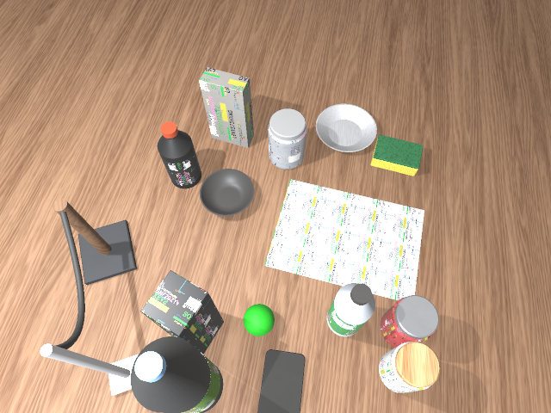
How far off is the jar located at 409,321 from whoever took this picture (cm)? About 65.2 centimeters
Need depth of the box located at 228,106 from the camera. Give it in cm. About 83.2 centimeters
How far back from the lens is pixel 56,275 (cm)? About 80.2 centimeters
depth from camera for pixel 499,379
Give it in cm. About 71.3 centimeters
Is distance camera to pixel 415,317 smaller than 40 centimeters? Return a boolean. False
